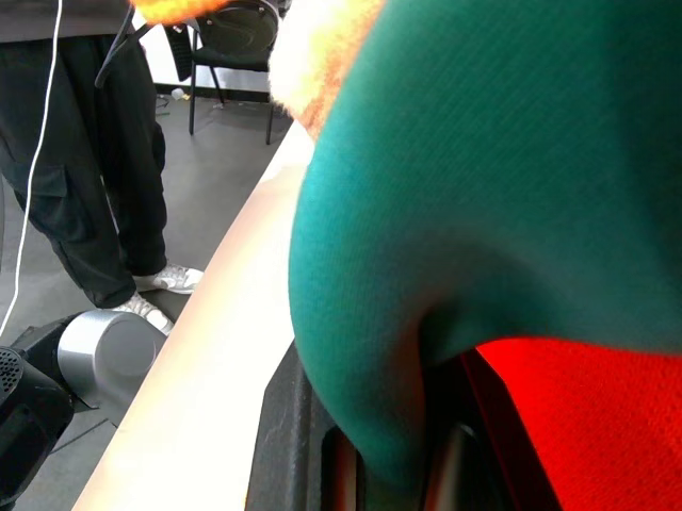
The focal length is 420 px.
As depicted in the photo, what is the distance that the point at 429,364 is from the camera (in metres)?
0.068

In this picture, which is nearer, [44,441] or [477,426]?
[477,426]

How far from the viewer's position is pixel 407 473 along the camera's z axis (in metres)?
0.065

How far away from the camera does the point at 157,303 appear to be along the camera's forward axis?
1.271 metres

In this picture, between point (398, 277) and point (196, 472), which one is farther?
point (196, 472)

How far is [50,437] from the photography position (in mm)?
288

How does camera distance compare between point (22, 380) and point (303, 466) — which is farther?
point (22, 380)

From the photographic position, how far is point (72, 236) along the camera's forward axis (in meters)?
0.973

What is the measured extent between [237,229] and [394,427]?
39.8 centimetres

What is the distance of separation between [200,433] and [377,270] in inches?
10.67

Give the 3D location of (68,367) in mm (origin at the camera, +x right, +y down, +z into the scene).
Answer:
(-210, 89, 328)

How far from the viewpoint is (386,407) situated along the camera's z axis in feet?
0.198

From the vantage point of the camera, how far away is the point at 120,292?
1.133 meters

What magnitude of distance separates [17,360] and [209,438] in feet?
0.445

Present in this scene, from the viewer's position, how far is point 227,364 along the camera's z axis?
325 mm

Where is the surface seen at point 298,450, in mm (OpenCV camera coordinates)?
(-5, 26, 56)

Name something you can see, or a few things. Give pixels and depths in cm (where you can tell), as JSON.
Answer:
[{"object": "grey floor", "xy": [212, 191]}, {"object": "cloth", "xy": [405, 405], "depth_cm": 6.2}]

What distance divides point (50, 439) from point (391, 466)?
0.319 meters
